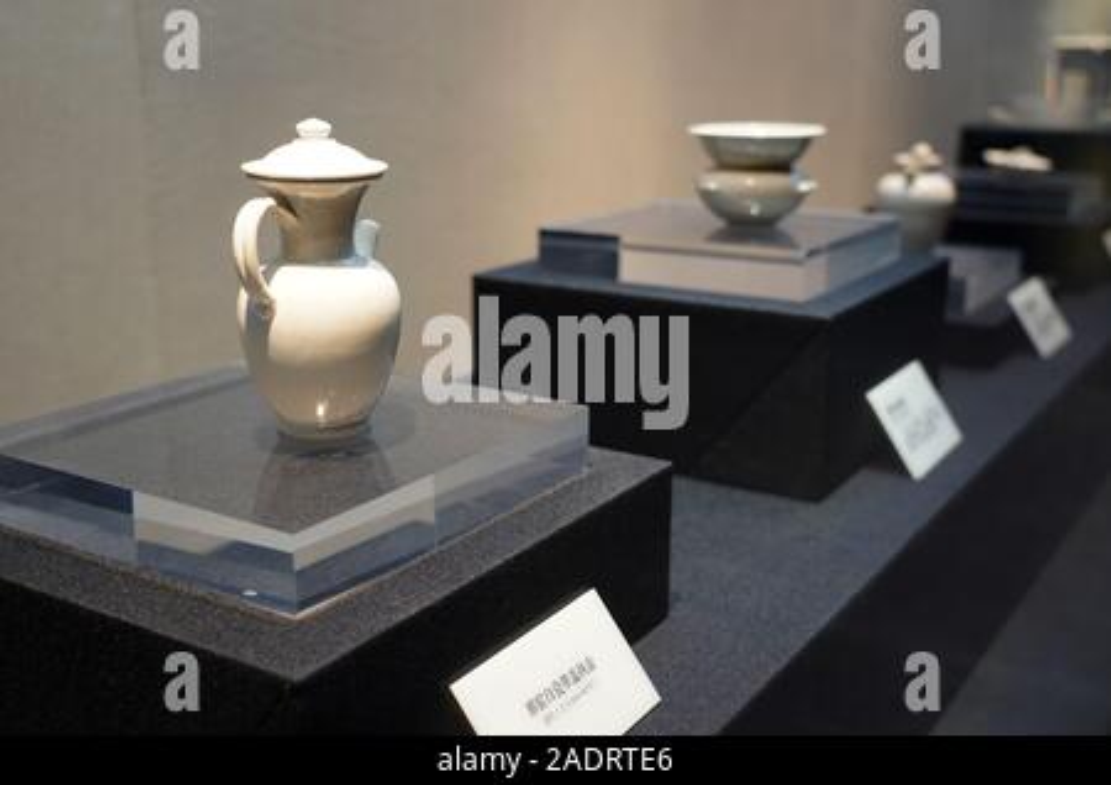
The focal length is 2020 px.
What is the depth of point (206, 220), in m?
1.709
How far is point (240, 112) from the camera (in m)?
1.720
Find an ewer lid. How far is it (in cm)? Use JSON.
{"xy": [314, 159], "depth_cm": 138.8}
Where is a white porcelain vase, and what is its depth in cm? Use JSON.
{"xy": [317, 287], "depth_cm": 139.2}
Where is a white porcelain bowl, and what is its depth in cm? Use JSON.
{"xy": [756, 144], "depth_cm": 191.3}
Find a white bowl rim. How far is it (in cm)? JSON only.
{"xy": [756, 129], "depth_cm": 195.3}
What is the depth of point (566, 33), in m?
2.112
